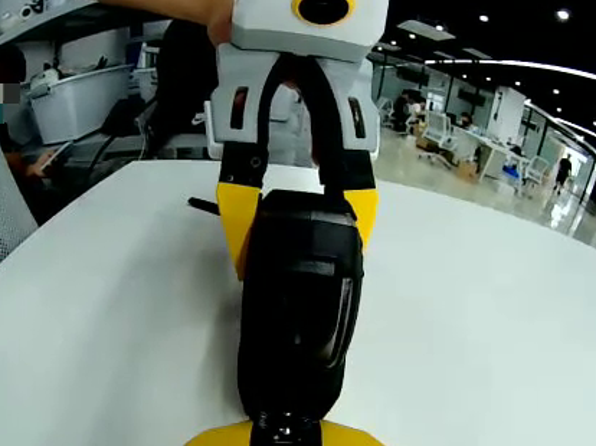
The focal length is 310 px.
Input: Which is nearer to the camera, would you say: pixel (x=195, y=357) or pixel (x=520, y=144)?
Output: Pixel (x=195, y=357)
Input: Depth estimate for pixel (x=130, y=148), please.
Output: 93.5 cm
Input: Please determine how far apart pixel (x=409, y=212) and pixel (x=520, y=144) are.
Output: 587.3 cm
